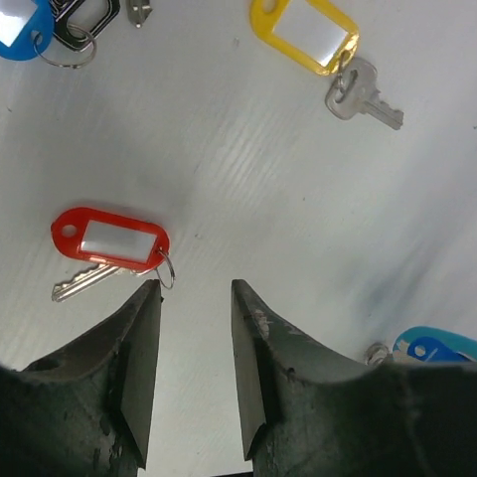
If the gripper swept sideways toward the blue tag located at [5, 25], which of its sides, left or right, would the gripper reach first, as seen from the camera? right
After a horizontal flip of the picture, which one should I tell a viewer is the rightmost, the yellow-tagged key located at [309, 30] or the blue tag located at [5, 25]? the blue tag
Suppose the robot picks up the red tag located at [86, 234], then the yellow-tagged key located at [309, 30]. Which way does its hand move between the picks, left or right? right
